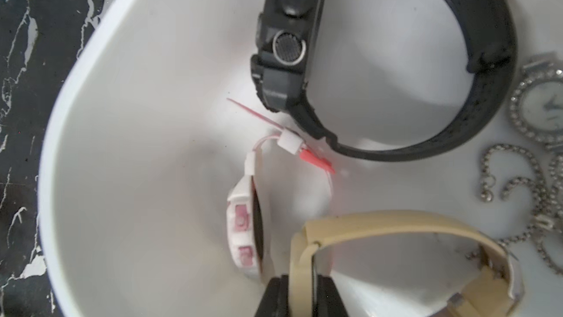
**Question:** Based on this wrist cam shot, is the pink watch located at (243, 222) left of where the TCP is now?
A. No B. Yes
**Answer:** B.

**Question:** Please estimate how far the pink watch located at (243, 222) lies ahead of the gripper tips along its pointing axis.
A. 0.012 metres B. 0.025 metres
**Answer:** A.

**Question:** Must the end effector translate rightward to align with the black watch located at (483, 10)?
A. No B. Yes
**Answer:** B.

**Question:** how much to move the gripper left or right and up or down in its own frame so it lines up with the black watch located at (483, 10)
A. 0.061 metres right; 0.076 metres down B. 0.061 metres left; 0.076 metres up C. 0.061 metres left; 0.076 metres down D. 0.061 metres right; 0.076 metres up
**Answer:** D.

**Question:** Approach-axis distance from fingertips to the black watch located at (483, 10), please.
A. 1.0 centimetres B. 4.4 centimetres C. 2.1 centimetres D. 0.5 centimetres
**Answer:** B.

